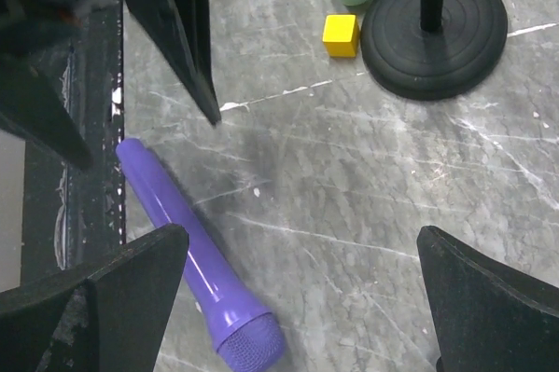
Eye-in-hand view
Sideways adjustment for the round stand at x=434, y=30? Use millimeters. Roughly is fine. Spell it out. Ninety-nine millimetres to the right.
In order to align with the purple microphone, should the arm translate left or right? Left.
Forward gap along the approach axis between gripper tips and the purple microphone? Use millimeters. Roughly is fine. Spell it out. Twenty millimetres.
